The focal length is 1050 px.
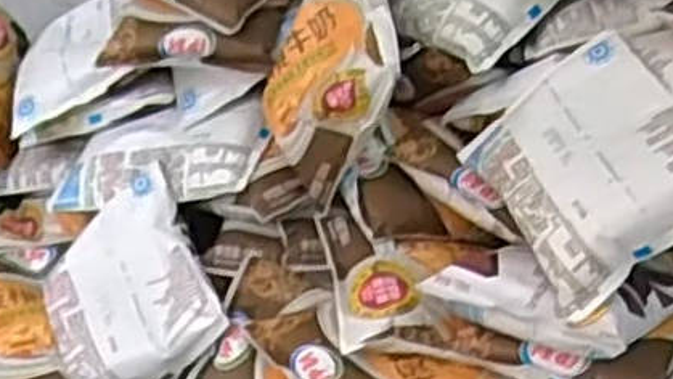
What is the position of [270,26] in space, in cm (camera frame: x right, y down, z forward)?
(-3.5, -8.9, 57.8)

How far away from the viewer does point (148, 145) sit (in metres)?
0.597

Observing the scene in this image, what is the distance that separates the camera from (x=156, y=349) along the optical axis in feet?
1.700

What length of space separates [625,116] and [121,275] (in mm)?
271

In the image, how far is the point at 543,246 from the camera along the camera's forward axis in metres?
0.440

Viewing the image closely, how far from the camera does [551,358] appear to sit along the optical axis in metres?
0.455

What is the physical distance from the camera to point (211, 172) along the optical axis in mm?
565

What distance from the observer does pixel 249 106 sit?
58.5 centimetres

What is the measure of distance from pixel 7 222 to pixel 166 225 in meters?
0.134

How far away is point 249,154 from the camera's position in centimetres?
56.7

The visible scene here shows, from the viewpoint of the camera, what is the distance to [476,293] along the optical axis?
45.7 centimetres

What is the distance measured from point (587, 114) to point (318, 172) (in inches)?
5.45

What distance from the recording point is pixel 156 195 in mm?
574

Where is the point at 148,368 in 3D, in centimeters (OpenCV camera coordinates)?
(-8.9, 8.6, 52.0)

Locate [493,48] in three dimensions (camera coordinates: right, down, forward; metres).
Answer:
(0.080, -0.071, 0.523)

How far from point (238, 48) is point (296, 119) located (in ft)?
0.226
